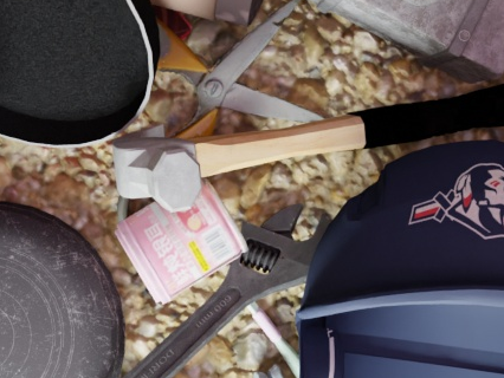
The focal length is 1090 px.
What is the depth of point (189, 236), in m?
0.75
